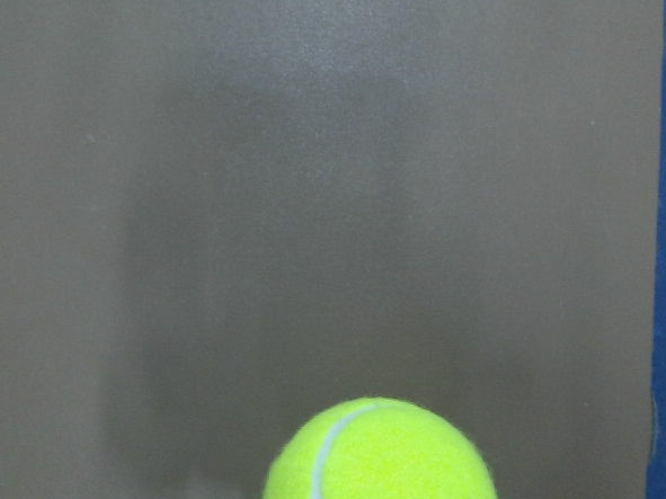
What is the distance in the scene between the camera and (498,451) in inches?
7.29

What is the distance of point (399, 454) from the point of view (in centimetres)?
12.5

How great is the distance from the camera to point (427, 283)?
19.0cm

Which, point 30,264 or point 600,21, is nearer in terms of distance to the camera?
point 30,264

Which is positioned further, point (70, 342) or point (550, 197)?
point (550, 197)

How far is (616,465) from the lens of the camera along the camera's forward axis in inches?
7.39

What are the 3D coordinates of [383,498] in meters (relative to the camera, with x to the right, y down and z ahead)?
(0.011, 0.056, 0.116)

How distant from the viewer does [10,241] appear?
0.584 ft

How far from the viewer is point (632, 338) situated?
195 mm

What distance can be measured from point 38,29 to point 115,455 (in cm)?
15.3

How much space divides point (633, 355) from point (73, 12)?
242 mm

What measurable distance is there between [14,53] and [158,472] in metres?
0.156

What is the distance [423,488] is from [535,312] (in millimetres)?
97

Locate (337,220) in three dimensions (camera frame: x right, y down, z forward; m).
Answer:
(0.002, -0.011, 0.190)

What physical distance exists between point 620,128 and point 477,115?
5.8 centimetres

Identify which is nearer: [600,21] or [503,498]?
[503,498]

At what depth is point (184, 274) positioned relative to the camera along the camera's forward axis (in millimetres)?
182

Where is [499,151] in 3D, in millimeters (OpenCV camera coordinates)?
(63, -37, 199)

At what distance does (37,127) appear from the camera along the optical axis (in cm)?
18.4

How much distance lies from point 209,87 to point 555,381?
0.543ft

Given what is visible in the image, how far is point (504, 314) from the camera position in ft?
0.628
